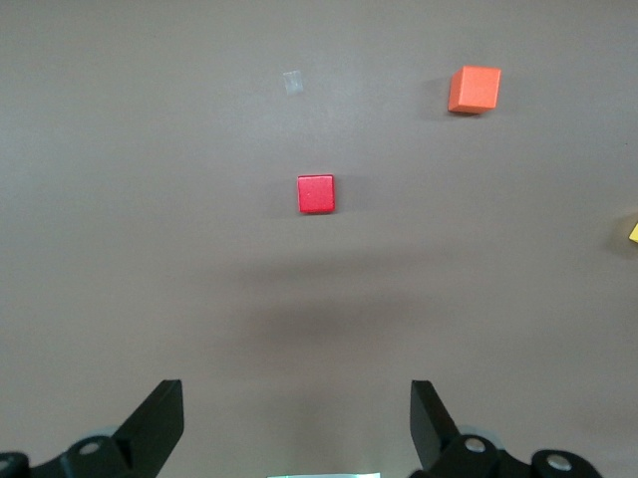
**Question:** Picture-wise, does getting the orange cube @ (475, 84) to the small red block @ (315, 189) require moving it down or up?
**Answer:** down

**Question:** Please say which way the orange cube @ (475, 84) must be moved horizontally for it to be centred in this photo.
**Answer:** left

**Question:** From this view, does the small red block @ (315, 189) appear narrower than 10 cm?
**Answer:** yes

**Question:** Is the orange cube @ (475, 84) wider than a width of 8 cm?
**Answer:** no

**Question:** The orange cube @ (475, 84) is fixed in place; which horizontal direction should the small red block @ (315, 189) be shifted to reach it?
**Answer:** right

